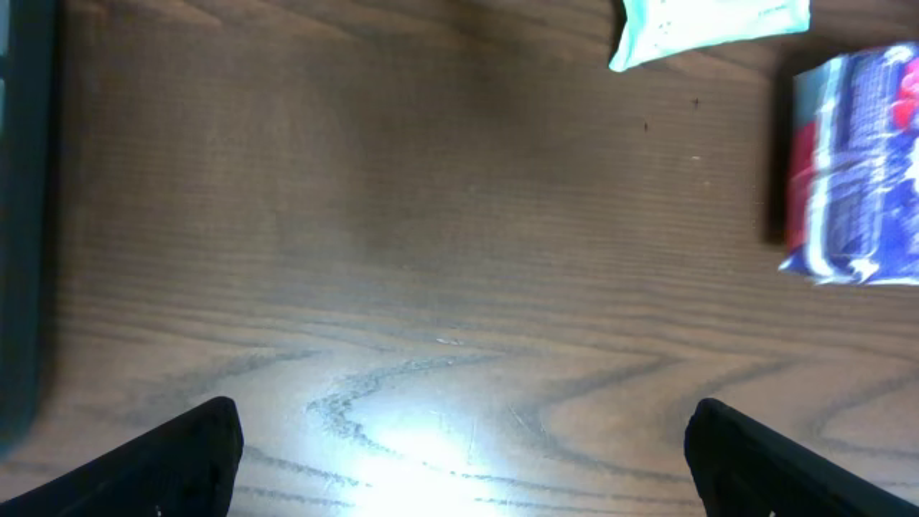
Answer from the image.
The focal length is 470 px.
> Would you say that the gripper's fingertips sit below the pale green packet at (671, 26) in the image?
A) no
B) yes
B) yes
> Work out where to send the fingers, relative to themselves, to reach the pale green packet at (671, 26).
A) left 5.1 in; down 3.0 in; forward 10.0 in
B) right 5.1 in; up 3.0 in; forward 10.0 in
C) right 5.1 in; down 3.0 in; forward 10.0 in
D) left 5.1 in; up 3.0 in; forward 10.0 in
B) right 5.1 in; up 3.0 in; forward 10.0 in
